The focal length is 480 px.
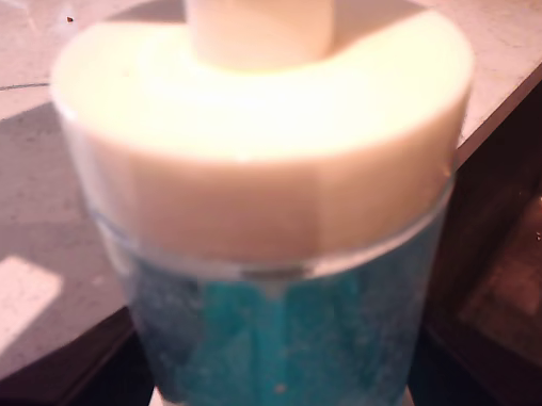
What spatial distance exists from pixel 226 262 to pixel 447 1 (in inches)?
17.13

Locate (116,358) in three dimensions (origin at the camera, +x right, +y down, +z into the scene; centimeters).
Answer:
(-3.0, 3.1, 9.6)

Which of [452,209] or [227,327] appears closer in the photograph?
[227,327]

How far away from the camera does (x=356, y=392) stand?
3.36 inches

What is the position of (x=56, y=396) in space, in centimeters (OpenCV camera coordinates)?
(-3.4, 3.1, 7.8)

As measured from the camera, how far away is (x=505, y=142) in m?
0.37

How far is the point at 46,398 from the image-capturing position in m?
0.08

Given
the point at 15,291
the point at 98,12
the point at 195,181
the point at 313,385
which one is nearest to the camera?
the point at 195,181

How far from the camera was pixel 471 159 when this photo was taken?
1.049 ft

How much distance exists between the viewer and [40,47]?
0.38m

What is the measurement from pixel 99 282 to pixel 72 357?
10.5cm

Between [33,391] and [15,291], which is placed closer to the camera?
[33,391]

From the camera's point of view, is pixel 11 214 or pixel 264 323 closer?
pixel 264 323

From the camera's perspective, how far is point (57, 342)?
0.17m

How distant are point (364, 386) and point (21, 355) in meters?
0.13

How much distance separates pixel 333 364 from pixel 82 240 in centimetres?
16.2

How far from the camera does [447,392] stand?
0.10 metres

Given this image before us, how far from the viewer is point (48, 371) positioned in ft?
0.28

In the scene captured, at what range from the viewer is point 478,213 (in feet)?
1.27

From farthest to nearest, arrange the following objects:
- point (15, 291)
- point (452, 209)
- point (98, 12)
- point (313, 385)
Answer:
1. point (98, 12)
2. point (452, 209)
3. point (15, 291)
4. point (313, 385)

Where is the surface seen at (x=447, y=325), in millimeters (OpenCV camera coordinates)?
(38, 27, 106)

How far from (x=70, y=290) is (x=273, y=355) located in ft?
0.46
